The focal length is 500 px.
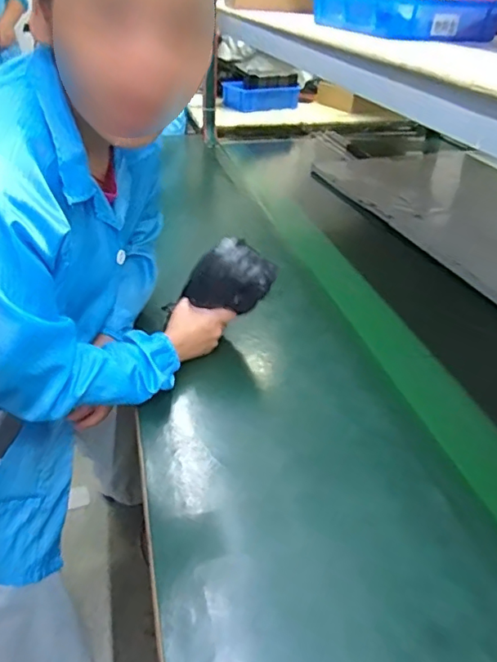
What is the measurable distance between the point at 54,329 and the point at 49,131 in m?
0.205

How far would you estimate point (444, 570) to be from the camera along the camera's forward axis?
0.521 metres

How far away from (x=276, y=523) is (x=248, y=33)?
2629mm

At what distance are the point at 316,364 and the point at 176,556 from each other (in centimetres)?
42.2

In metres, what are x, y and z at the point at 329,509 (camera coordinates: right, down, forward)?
(0.095, 0.210, 0.582)

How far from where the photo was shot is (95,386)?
0.619m

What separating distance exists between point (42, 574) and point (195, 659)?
0.467 meters

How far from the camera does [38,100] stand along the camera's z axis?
52.5cm

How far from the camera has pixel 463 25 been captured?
95.2 cm

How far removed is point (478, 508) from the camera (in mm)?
595

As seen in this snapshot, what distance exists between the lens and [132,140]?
54.2cm

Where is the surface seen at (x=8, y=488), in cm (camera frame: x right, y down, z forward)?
(-37.1, 24.3, 74.6)

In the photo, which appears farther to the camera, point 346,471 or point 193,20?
point 346,471

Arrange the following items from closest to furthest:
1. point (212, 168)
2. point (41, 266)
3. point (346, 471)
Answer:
point (41, 266)
point (346, 471)
point (212, 168)

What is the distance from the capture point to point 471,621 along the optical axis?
1.586 feet

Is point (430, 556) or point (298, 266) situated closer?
point (430, 556)

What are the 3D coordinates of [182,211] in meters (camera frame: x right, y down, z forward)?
(-0.297, -0.535, 2.277)

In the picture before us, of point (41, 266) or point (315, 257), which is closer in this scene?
point (41, 266)

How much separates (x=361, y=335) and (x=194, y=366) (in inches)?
12.41

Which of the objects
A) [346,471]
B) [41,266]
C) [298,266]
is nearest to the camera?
[41,266]

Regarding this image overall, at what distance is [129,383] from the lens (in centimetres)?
66.4

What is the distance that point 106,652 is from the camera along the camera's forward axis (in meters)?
1.092

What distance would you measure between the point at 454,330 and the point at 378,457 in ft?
2.176
